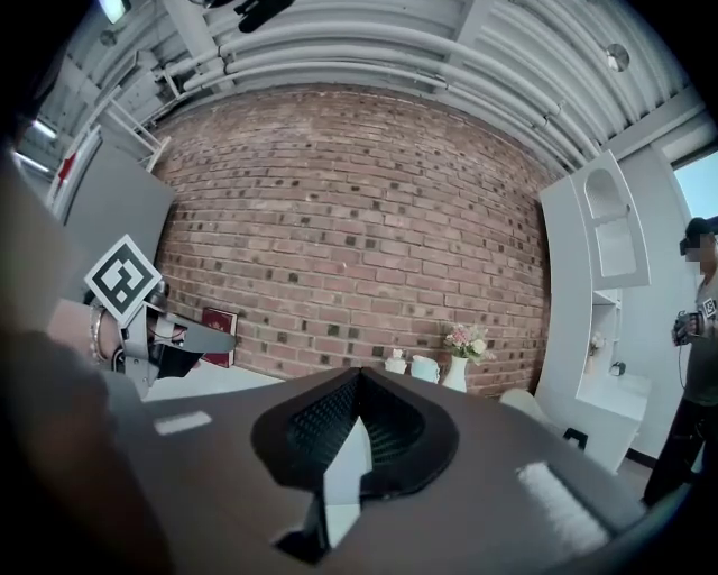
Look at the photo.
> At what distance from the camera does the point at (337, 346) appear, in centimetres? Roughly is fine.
about 61 cm
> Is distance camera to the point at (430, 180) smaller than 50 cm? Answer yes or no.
no
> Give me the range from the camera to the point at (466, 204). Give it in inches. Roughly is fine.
about 27 in
